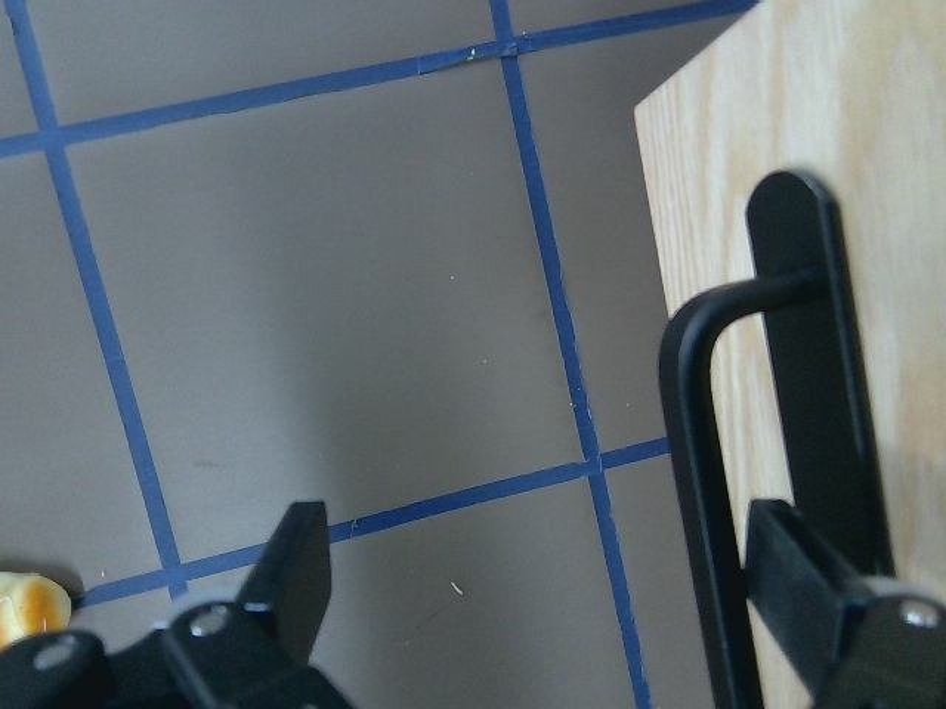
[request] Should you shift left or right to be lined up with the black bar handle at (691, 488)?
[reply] The answer is right.
